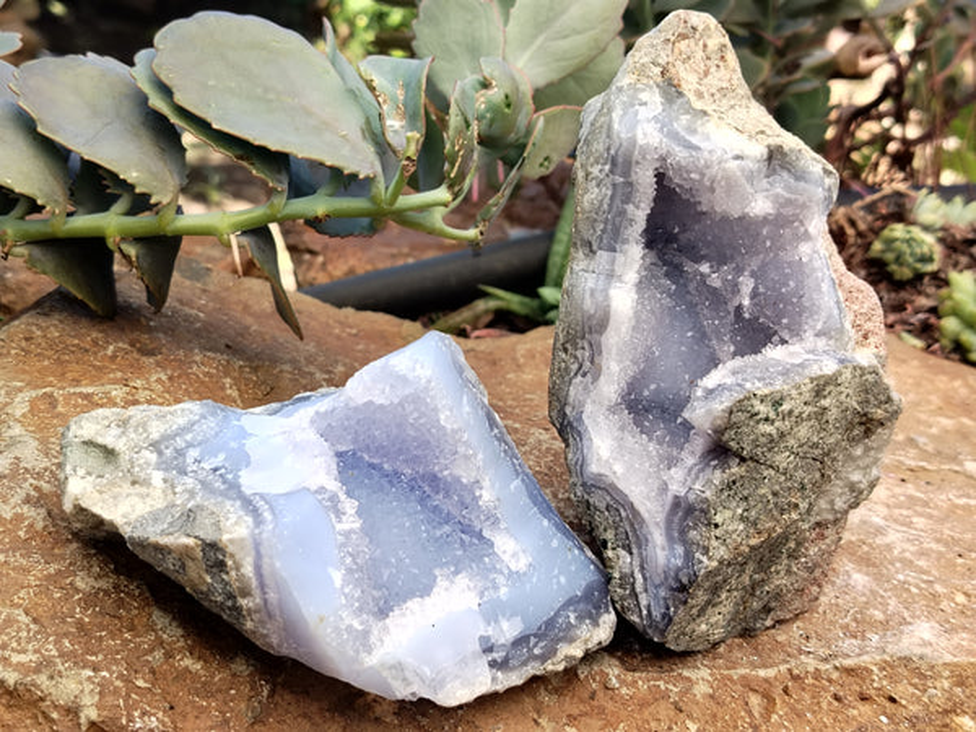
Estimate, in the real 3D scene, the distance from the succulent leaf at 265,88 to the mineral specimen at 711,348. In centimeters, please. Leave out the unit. 12.1
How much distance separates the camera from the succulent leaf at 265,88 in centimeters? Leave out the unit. 34.3
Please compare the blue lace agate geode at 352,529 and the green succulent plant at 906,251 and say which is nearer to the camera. blue lace agate geode
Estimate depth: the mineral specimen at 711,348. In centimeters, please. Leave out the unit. 30.3
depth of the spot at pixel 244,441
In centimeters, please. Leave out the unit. 30.2
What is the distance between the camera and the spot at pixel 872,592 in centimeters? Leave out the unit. 33.9
